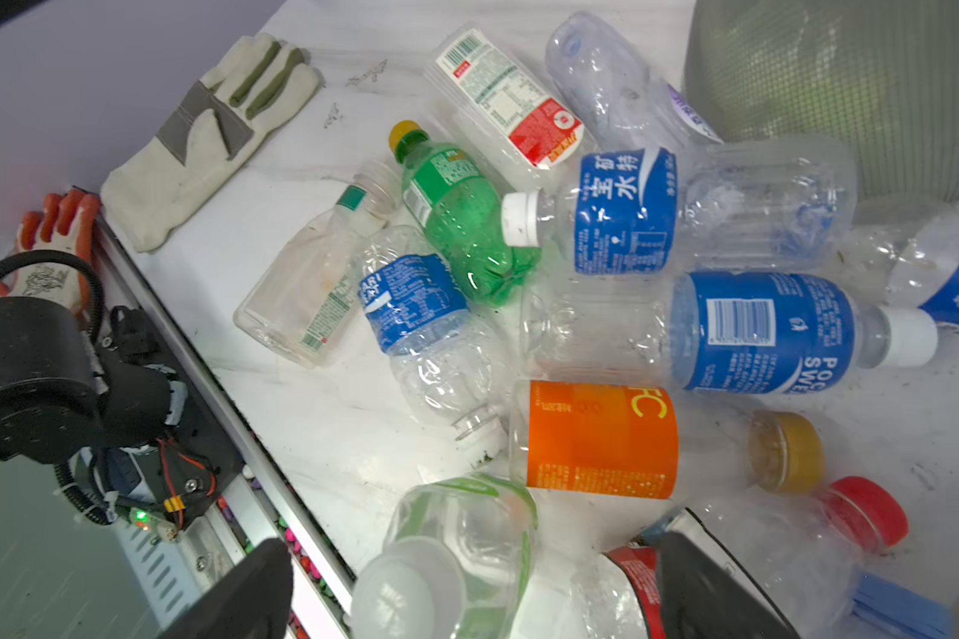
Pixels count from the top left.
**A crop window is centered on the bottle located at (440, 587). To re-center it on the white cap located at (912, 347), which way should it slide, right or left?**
right

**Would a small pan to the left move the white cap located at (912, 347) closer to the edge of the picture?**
yes

